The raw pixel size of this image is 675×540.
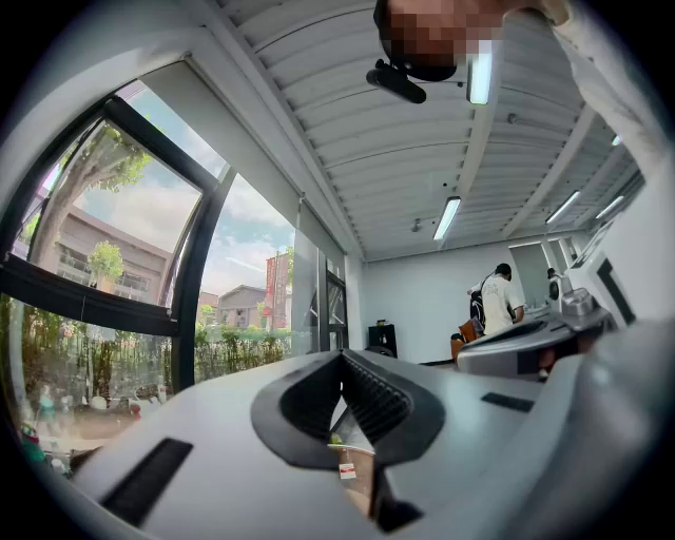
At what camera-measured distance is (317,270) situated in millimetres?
2308

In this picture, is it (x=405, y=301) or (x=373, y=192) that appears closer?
(x=373, y=192)

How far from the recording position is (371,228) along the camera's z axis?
9.867ft

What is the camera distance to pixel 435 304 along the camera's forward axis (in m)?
3.201

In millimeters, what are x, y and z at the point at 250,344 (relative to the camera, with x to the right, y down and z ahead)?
(-637, 550, 1036)

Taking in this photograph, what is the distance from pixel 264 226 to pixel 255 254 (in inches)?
10.95

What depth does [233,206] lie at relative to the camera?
3.160 feet

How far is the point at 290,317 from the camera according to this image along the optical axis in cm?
155.5

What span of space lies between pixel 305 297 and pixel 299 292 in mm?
163

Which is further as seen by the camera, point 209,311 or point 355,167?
point 355,167

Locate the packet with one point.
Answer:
(345, 471)

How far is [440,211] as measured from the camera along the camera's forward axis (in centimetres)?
245.7

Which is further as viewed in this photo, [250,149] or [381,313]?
[381,313]

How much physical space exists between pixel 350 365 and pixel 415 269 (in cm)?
397.7

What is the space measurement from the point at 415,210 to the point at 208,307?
2984 mm

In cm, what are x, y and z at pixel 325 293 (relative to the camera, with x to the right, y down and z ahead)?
(-15.3, 32.4, 218.4)

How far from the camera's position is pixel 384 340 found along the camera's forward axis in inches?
118.64

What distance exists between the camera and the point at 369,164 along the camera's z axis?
1.710 meters
